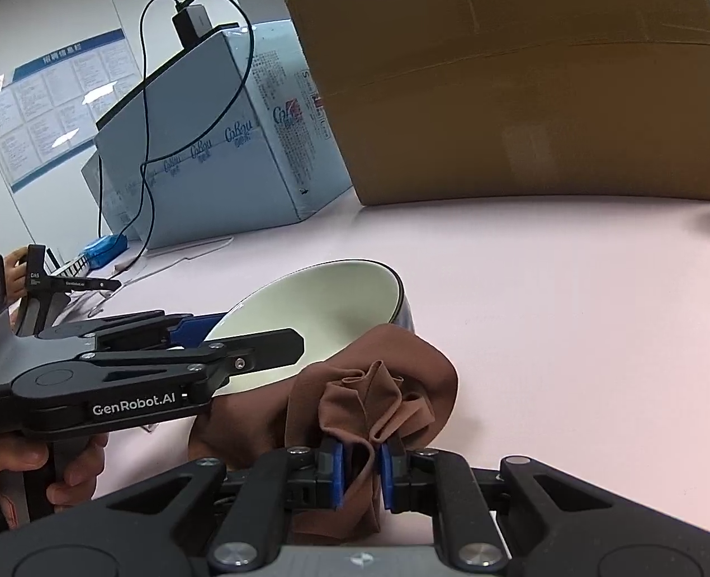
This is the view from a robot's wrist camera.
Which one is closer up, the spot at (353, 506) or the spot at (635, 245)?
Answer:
the spot at (353, 506)
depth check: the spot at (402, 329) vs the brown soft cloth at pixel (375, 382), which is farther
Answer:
the spot at (402, 329)
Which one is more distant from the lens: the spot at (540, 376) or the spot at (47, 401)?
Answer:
the spot at (540, 376)
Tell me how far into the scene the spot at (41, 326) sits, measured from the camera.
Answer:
~22.4 inches
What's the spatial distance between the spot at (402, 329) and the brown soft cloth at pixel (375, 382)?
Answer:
~1.1 inches
